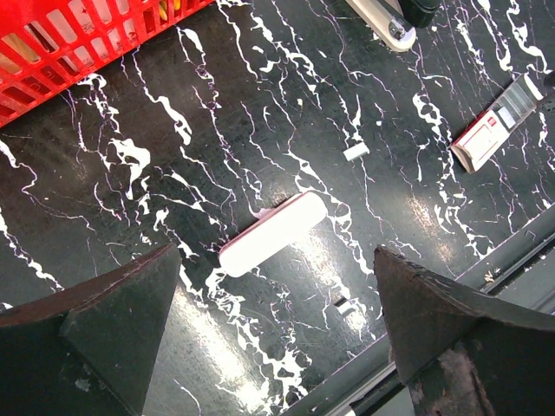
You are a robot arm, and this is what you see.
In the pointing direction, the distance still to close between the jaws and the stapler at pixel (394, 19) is 0.31 m.
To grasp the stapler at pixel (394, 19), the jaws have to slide right.
